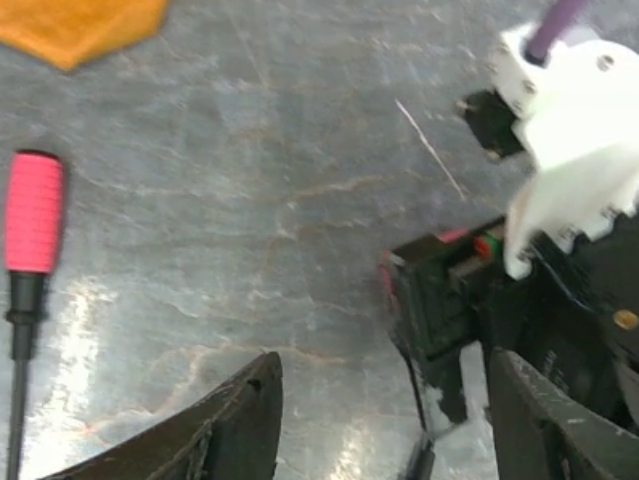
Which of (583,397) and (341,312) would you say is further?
(341,312)

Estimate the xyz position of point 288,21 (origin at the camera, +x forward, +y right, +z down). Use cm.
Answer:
(35.8, -1.6, -11.9)

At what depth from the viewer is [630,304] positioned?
13.8 centimetres

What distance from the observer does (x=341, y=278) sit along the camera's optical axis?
34.8 centimetres

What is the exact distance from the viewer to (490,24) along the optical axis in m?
0.384

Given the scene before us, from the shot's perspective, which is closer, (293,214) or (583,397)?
(583,397)

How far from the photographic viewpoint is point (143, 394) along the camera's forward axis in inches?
12.62

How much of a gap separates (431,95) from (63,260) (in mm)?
218

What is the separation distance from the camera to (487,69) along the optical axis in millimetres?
381

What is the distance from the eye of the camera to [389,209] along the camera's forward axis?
1.174 ft

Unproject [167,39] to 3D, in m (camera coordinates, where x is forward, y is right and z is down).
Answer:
(0.343, -0.077, -0.103)

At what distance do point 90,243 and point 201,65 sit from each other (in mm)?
108

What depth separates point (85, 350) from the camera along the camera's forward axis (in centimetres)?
31.8

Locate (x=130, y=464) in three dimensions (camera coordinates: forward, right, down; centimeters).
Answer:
(8.4, -2.5, 3.0)

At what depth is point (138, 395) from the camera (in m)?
0.320

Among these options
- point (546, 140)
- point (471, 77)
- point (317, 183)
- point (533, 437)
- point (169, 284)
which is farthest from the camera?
point (471, 77)

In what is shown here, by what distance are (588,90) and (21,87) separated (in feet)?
0.869

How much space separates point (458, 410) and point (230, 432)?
0.635ft

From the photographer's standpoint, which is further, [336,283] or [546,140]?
[336,283]

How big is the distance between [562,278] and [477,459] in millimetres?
181

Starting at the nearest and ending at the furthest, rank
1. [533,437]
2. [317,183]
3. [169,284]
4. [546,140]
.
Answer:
[533,437] < [546,140] < [169,284] < [317,183]

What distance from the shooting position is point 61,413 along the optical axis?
0.312m

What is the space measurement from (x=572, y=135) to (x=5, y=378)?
0.897ft
